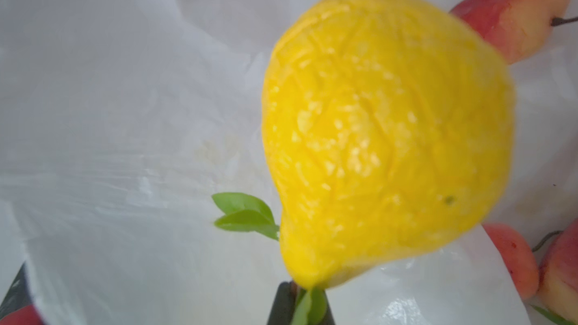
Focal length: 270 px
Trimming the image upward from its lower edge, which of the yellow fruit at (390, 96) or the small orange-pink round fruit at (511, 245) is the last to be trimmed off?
the yellow fruit
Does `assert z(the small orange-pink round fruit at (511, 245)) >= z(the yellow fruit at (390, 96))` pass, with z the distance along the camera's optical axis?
yes
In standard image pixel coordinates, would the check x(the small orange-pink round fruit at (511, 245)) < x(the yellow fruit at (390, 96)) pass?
no
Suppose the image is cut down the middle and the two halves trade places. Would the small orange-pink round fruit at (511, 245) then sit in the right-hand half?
no
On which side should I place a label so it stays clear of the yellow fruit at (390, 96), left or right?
left
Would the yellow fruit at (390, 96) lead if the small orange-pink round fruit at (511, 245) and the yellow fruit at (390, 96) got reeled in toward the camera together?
yes
